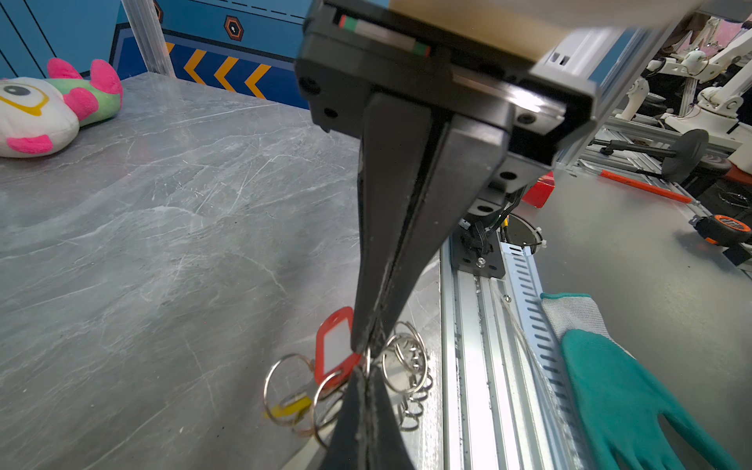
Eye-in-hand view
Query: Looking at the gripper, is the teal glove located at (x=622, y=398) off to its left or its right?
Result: Right.
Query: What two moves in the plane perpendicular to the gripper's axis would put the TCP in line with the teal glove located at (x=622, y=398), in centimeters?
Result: Right by 24.0 centimeters; down by 15.3 centimeters.
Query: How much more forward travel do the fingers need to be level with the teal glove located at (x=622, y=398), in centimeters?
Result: 8.9 centimeters.
